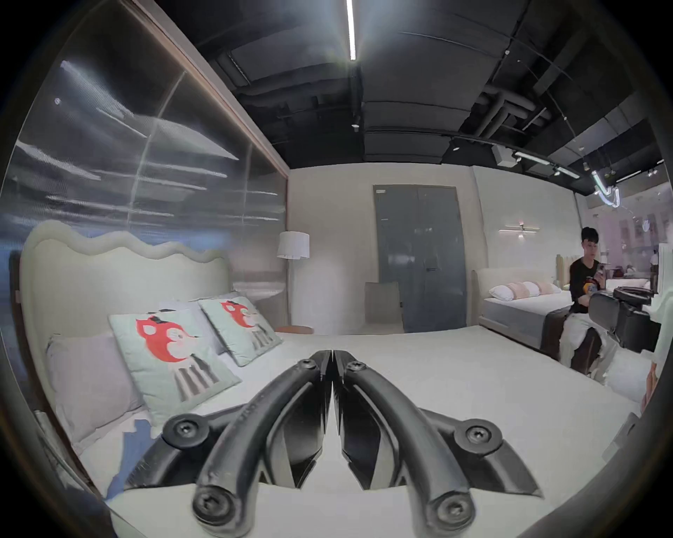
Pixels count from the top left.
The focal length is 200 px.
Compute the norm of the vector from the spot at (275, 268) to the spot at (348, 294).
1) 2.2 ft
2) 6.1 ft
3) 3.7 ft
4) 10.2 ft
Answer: 3) 3.7 ft
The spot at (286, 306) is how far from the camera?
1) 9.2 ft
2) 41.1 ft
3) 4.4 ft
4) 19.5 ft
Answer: 1) 9.2 ft
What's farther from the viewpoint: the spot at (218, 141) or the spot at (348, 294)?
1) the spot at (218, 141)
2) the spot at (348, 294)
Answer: 2) the spot at (348, 294)
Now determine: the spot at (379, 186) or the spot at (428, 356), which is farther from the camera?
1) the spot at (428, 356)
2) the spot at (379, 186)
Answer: 2) the spot at (379, 186)
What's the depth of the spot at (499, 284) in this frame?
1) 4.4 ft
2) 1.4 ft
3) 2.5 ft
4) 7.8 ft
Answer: 4) 7.8 ft
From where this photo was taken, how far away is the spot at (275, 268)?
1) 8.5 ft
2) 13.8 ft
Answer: 1) 8.5 ft
